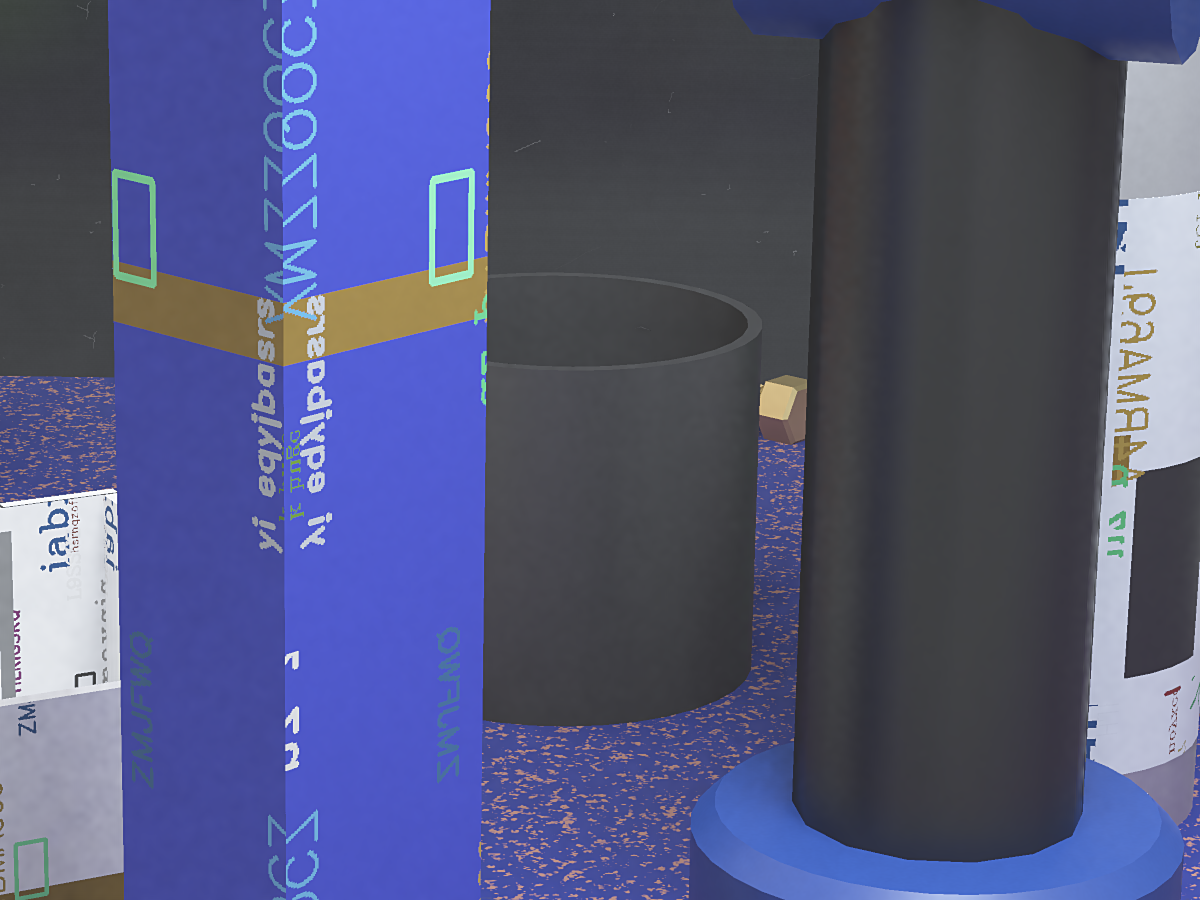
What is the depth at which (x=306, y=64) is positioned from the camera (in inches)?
19.33

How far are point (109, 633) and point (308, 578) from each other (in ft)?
0.635

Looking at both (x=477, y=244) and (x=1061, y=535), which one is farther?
(x=1061, y=535)

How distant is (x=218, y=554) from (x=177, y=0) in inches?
3.07

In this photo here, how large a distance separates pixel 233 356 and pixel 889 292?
0.387ft

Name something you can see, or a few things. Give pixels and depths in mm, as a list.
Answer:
- mug [617, 498]: 740 mm

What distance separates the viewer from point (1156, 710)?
0.691 metres

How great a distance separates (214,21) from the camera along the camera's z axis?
0.495 metres

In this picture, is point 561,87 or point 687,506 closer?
point 687,506

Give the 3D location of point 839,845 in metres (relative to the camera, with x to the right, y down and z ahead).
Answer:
(0.039, 0.065, 0.601)

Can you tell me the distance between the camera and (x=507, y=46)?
3.948ft

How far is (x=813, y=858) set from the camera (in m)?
0.596

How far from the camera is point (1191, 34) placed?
1.877 ft

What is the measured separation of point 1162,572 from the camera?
0.683m

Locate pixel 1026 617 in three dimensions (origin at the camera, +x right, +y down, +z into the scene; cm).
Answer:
(6.8, 2.7, 58.6)

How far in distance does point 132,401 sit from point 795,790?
15.2 cm

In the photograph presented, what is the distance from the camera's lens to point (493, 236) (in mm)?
1221
